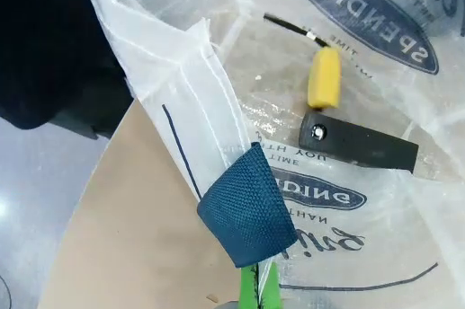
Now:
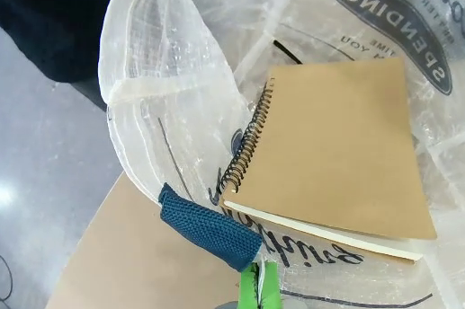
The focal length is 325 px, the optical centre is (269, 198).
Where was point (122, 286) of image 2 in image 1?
[101, 307]
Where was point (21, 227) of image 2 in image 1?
[13, 242]
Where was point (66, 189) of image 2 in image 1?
[53, 200]
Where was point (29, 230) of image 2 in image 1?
[21, 244]
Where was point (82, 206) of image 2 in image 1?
[70, 215]
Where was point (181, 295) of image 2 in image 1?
out of view
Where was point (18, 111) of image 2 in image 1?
out of view
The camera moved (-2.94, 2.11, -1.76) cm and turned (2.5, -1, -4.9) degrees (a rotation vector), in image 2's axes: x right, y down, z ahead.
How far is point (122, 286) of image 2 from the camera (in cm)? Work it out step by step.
In image 1: (101, 307)
Lens distortion: too large to triangulate
Depth: about 35.2 cm
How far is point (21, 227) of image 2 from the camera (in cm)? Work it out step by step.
In image 1: (13, 242)
Lens distortion: too large to triangulate
Depth: about 124.8 cm
